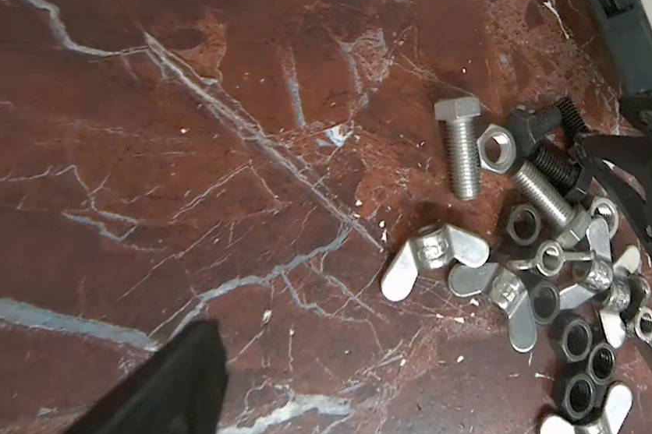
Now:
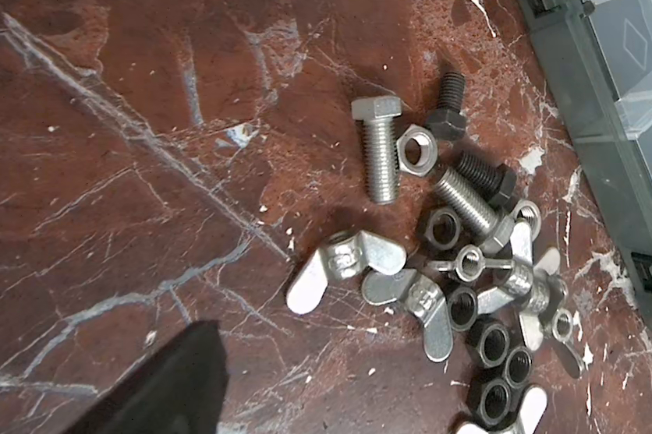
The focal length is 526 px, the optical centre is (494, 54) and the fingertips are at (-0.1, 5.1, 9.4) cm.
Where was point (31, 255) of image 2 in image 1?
[170, 240]
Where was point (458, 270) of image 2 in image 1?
[539, 266]
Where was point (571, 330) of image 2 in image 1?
out of view
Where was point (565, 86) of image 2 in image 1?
[641, 84]
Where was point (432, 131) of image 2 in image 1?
[510, 130]
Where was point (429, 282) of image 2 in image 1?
[511, 276]
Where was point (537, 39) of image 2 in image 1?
[611, 39]
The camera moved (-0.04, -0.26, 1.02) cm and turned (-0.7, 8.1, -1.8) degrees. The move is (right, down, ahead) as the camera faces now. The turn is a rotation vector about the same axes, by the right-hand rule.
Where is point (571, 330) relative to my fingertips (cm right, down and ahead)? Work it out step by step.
Same point in image 1: out of view, so can't triangulate
Depth ≈ 31.5 cm
Right of the camera ≈ 4.6 cm
Down from the camera ≈ 15.5 cm
From the fingertips = (right, down, depth) - fingertips = (4.6, 15.5, 31.5) - (-0.1, 5.1, 9.4) = (4.7, 10.4, 22.1) cm
Between the fingers? no
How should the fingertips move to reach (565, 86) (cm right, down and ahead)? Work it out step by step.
Same point in image 1: (641, 84)
Lens distortion: small
With the camera's turn undone = (641, 84) rotated by (0.7, -8.1, 1.8) degrees = (562, 80)
Disparity in y = 80 - 86 = -6 px, too small to triangulate
Depth ≈ 33.9 cm
Right of the camera ≈ 4.6 cm
Down from the camera ≈ 1.9 cm
From the fingertips = (right, down, depth) - fingertips = (4.6, 1.9, 33.9) - (-0.1, 5.1, 9.4) = (4.7, -3.2, 24.5) cm
Between the fingers? no
